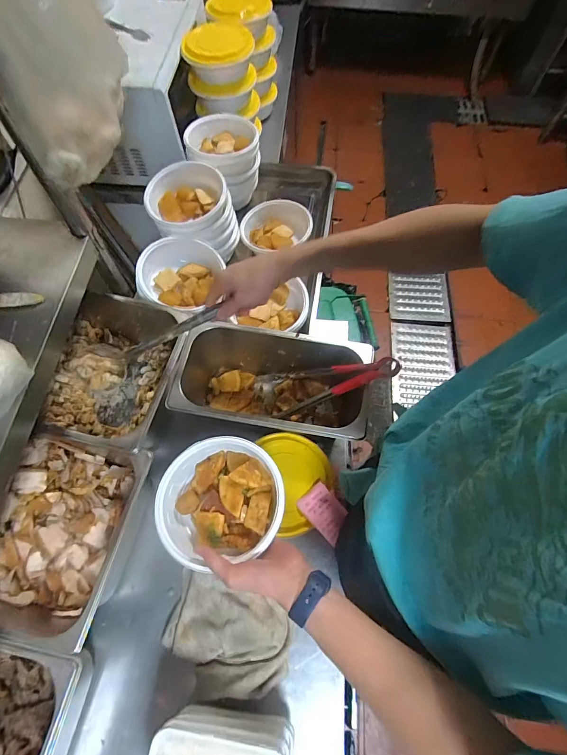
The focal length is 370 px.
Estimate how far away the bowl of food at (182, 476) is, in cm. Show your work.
Endpoints: (209, 438), (209, 573)
True size ≈ 18.8 cm
Size in the image = 573 − 438 = 135 px
Distance = focal length × true size / size in the image = 370 × 18.8 / 135 = 51.5 cm
